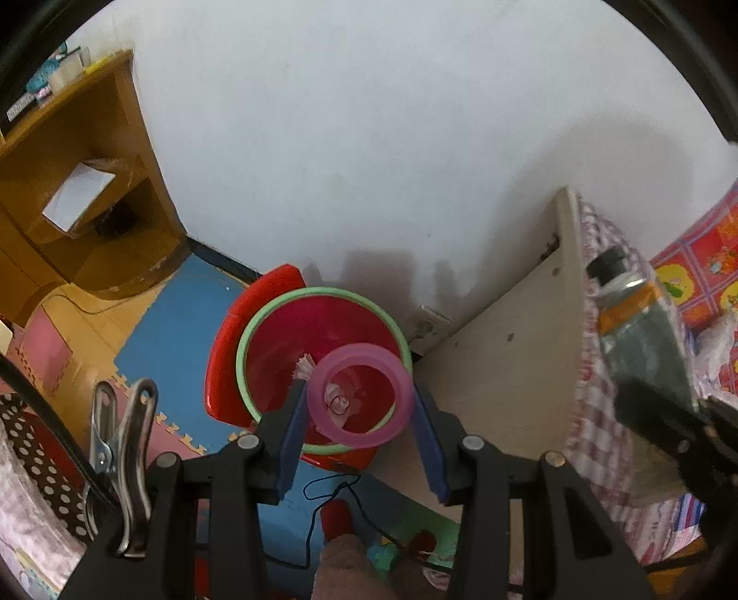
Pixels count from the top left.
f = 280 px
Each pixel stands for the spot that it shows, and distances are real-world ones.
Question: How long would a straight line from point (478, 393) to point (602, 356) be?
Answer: around 23.2 cm

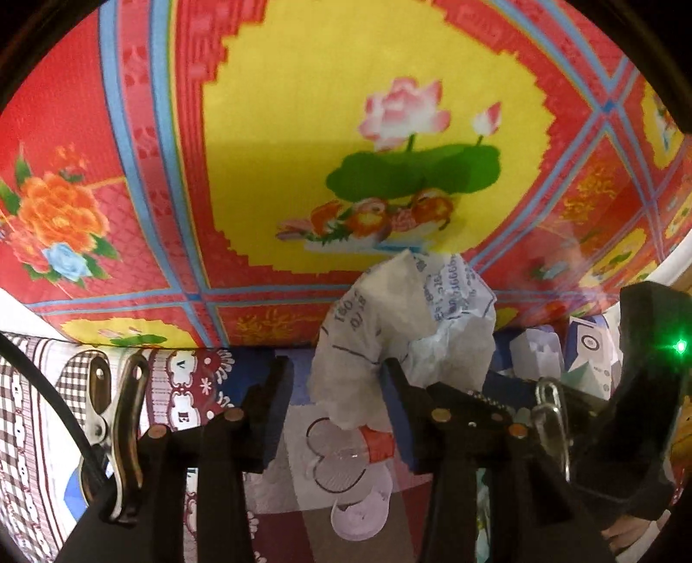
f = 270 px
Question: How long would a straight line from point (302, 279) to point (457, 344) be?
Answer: around 8.5 cm

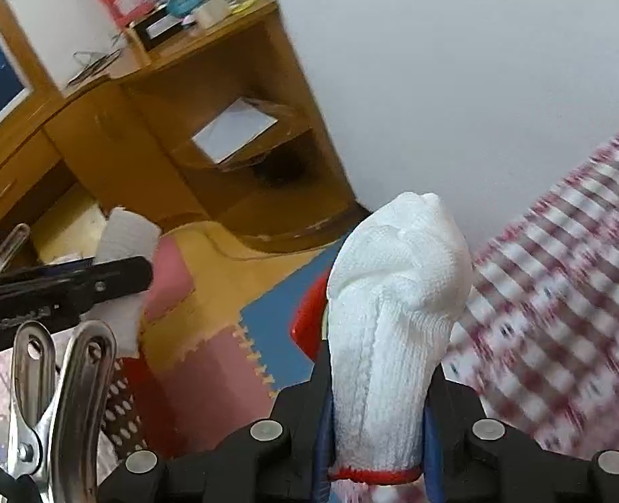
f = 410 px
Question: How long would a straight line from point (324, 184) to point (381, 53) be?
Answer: around 82.9 cm

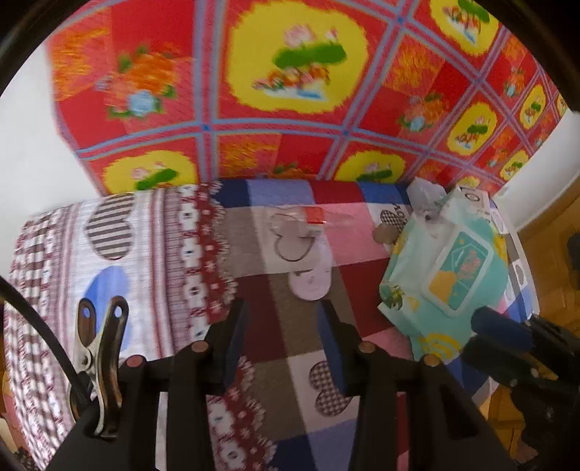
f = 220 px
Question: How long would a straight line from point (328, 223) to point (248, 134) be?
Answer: around 13.3 cm

